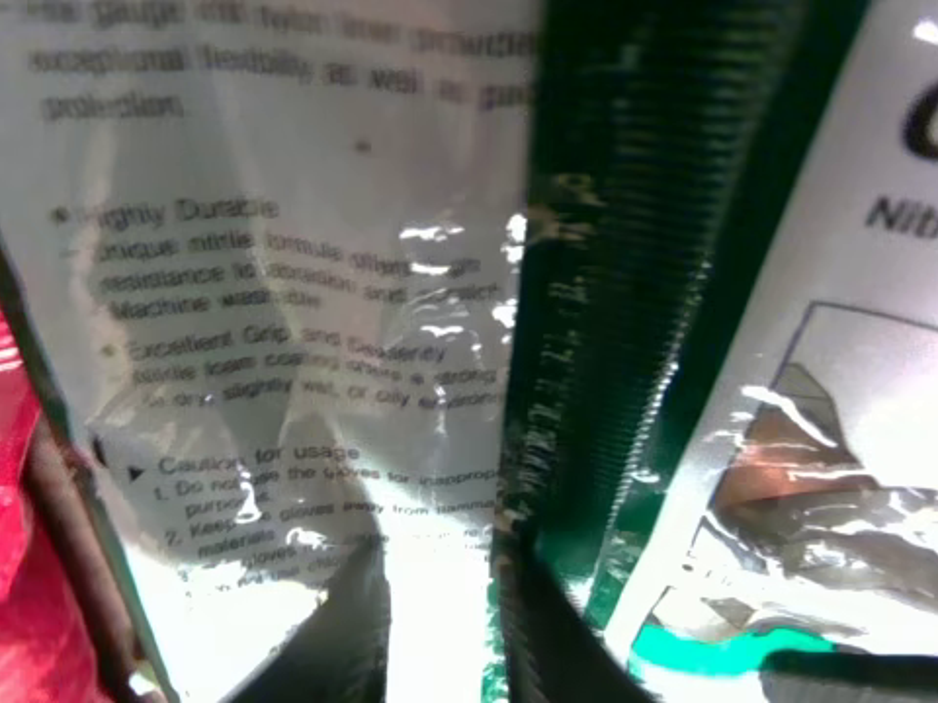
The TCP reaches the packet at 235,165 after a tool-frame translation of 0.8 inches to the left, 2.4 inches up and 0.1 inches back.
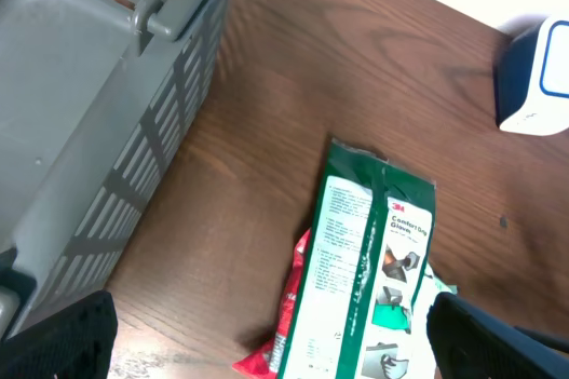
The TCP reaches the green glove pack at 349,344 after a tool-frame translation of 3.0 inches to the right, 8.1 inches down and 6.3 inches forward.
